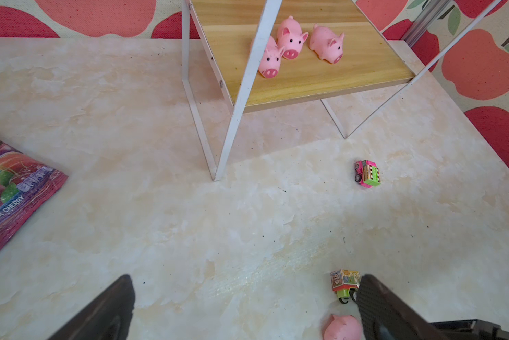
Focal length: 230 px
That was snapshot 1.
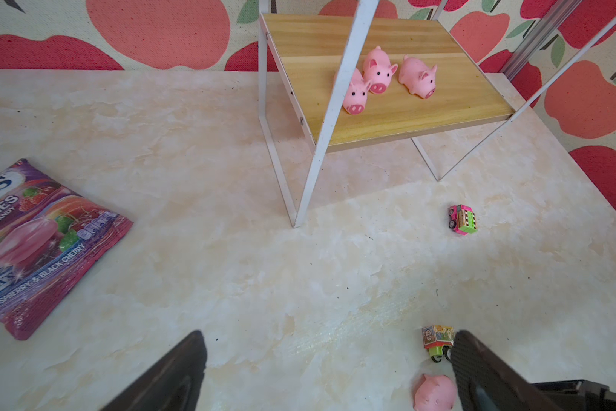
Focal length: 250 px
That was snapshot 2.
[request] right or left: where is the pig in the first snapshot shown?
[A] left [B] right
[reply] [B]
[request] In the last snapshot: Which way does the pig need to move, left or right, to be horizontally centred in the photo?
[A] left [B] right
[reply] [A]
